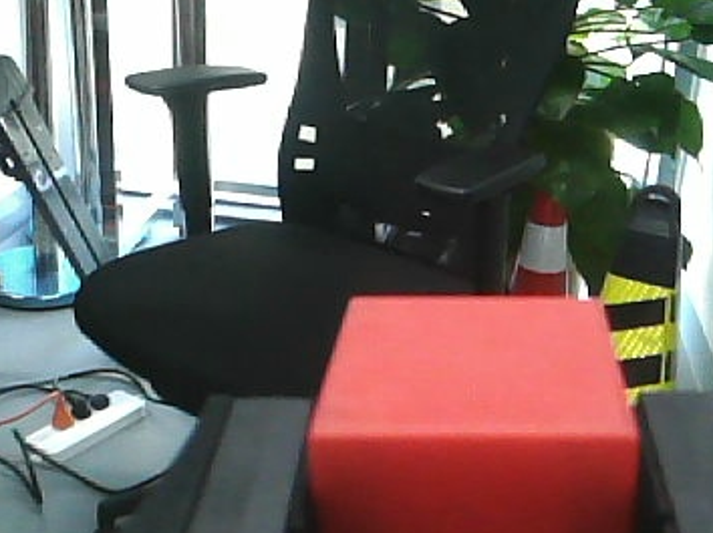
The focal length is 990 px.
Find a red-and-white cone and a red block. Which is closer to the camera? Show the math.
Red-and-white cone: pixel (540, 258), depth ≈ 182.7 cm
Red block: pixel (474, 453), depth ≈ 8.8 cm
Compare the depths: 8.8 < 182.7
Answer: red block
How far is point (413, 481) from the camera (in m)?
0.089
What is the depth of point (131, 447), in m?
1.806
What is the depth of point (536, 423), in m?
0.090
